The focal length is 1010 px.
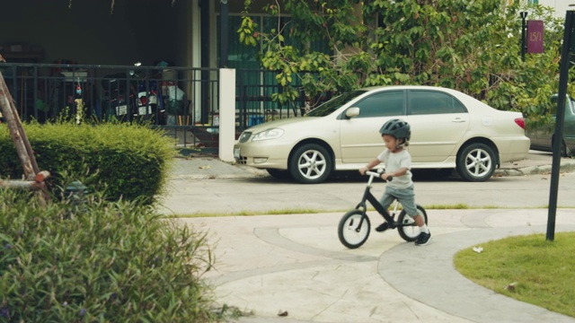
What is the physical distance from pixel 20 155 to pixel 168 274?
8.39 ft

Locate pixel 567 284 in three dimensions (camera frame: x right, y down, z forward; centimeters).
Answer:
(220, 97, 797)

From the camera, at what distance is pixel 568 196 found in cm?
1502

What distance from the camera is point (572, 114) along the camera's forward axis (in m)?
20.9

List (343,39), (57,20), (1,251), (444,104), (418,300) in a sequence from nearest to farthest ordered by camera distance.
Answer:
(1,251) → (418,300) → (444,104) → (343,39) → (57,20)

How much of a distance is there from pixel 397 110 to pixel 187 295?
10.8 metres

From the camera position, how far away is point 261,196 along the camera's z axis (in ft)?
47.5

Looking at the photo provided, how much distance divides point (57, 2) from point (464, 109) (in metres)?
13.5

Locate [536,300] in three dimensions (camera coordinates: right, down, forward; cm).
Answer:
(187, 104, 760)

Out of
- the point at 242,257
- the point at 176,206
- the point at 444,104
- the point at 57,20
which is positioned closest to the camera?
the point at 242,257

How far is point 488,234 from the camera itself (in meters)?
10.6

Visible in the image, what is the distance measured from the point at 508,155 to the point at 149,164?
28.2ft

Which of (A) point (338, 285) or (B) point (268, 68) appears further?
(B) point (268, 68)

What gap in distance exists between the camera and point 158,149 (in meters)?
10.1

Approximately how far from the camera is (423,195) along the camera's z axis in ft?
48.5

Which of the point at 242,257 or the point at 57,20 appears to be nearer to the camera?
the point at 242,257

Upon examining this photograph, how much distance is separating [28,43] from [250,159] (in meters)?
12.1

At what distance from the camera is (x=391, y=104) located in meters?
16.5

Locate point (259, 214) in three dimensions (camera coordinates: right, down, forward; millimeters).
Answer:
(-339, 640, 12133)

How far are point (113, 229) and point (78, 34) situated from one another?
20987mm

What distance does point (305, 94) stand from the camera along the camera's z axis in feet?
64.3

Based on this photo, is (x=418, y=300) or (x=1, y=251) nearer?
(x=1, y=251)

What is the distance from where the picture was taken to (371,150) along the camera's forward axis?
1625 cm
